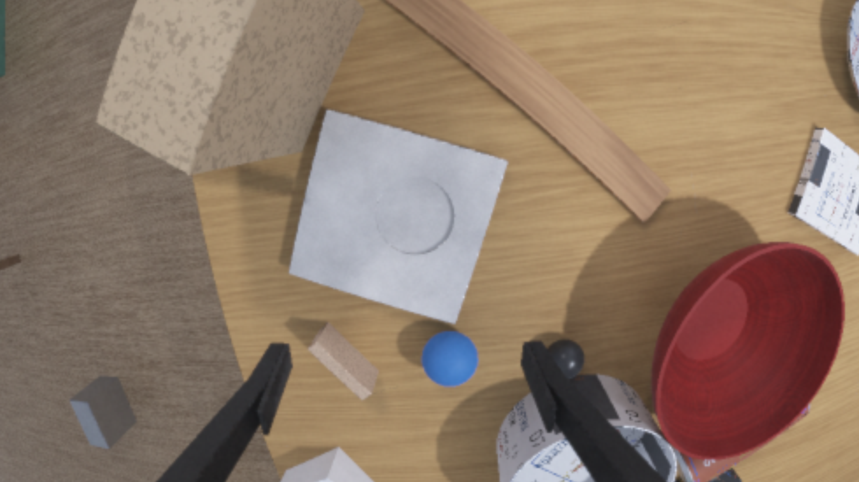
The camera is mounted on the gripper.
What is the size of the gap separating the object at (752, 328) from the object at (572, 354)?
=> 5.1 cm
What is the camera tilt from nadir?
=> 15 deg
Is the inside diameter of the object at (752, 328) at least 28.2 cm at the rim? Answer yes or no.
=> No
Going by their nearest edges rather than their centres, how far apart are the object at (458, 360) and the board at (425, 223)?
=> 0.6 cm
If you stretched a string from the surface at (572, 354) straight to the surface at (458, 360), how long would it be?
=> 8.2 cm
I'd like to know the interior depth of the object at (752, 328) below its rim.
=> 7.6 cm
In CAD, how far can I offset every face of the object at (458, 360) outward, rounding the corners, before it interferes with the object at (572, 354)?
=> 5.0 cm
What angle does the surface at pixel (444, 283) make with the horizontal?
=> 0 deg
